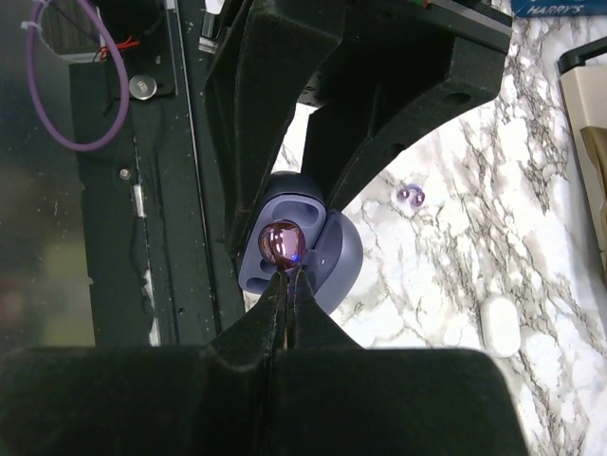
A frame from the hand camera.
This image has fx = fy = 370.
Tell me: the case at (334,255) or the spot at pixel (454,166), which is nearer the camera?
the case at (334,255)
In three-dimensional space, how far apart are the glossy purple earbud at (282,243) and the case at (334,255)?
about 0.8 in
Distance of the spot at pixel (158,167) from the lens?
about 16.2 in
